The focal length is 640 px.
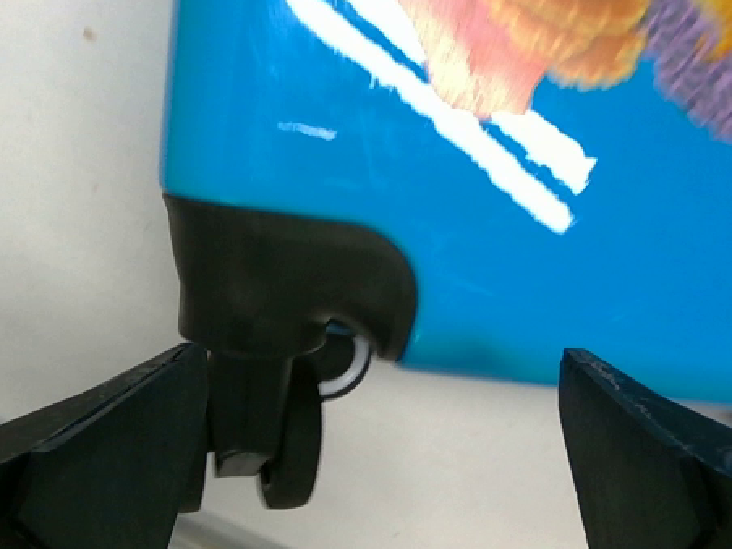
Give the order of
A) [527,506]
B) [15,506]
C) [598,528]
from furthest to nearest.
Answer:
[527,506], [598,528], [15,506]

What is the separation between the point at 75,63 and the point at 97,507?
1.015 feet

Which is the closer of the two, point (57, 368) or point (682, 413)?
point (682, 413)

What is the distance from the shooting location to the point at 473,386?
40.4 centimetres

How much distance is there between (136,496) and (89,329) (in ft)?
0.898

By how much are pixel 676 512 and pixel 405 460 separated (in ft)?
1.093

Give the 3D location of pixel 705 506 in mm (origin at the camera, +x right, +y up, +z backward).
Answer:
(41, -28, -73)

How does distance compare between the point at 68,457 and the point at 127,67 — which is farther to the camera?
the point at 127,67

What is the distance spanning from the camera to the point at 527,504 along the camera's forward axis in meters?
0.419

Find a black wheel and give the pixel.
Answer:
[285,438]

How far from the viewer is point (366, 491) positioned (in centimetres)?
40.0

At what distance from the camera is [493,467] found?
41.2 cm

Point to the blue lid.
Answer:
(625, 221)

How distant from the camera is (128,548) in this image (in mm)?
110

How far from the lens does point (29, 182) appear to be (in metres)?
0.350

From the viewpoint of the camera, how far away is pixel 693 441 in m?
0.084

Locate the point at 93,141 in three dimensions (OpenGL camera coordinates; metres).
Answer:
(-0.147, 0.072, -0.353)

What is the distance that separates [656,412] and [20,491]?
0.090 meters

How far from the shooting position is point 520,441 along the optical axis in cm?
41.4
